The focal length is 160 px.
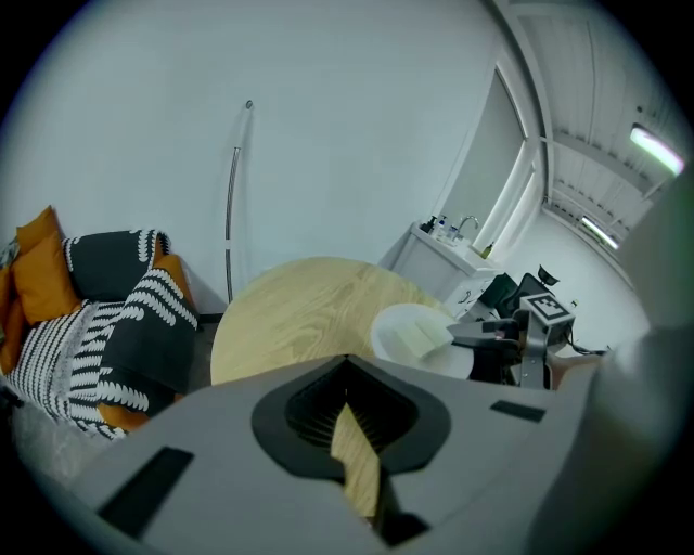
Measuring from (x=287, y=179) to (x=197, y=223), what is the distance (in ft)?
1.355

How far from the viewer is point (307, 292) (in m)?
0.359

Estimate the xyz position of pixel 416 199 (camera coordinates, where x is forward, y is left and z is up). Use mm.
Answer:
(901, -435, 472)

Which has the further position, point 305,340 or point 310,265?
point 310,265

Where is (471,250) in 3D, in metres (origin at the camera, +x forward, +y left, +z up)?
(1.331, -1.199, 0.249)

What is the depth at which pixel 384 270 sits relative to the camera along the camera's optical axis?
0.558m

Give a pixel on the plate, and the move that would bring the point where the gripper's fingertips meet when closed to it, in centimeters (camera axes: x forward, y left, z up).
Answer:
(406, 324), offset (11.1, -7.8, -1.5)

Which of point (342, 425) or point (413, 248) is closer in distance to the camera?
point (342, 425)

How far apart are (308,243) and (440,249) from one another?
747 mm

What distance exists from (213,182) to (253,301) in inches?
20.89

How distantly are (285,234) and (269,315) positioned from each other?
1.766 ft

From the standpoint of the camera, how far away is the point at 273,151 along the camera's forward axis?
19.08 inches

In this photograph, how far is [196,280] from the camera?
0.650 metres

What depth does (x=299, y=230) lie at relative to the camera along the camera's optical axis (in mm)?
740

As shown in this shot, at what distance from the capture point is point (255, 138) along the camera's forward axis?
0.427 metres

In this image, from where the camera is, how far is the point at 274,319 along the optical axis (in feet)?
0.899

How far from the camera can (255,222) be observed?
0.627m

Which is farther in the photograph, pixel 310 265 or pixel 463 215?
pixel 463 215
